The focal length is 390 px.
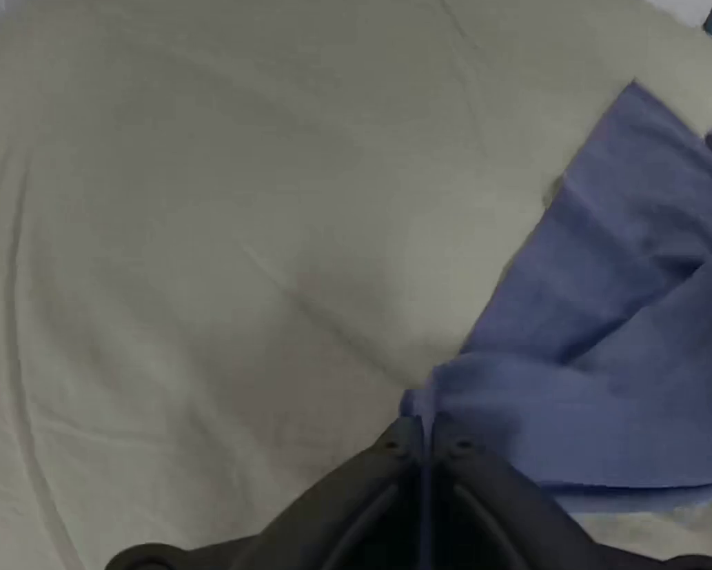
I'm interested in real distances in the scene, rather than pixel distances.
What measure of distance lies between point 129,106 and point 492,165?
0.264 m

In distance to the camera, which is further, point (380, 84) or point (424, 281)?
point (380, 84)

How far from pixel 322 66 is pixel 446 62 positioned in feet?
0.346

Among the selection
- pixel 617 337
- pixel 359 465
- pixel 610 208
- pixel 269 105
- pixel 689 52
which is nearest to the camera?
pixel 359 465

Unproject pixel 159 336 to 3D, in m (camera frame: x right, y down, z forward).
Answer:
(-0.091, 0.024, 0.168)

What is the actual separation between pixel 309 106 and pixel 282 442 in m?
0.204

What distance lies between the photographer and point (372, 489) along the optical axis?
0.079m

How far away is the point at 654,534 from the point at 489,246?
17.2cm

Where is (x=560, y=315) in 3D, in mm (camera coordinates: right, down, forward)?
(96, 16, 167)

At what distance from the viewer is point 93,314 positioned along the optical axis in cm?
17.1

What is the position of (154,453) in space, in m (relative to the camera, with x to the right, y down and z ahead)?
(-0.087, 0.070, 0.144)

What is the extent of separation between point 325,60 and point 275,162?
120mm

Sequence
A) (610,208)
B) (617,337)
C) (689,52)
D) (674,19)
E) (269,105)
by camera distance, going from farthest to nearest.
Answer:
1. (674,19)
2. (689,52)
3. (269,105)
4. (610,208)
5. (617,337)

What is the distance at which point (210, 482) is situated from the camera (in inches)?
5.52

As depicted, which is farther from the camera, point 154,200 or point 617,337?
point 154,200

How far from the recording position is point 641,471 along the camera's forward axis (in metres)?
0.127

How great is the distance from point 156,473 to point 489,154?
0.253 m

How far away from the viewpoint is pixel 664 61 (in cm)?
38.0

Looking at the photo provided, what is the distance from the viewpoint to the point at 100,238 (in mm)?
190

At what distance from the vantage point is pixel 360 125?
0.778 feet

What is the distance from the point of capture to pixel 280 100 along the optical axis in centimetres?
24.6

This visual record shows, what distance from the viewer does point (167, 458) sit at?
14.4 cm

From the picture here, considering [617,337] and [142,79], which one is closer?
[617,337]
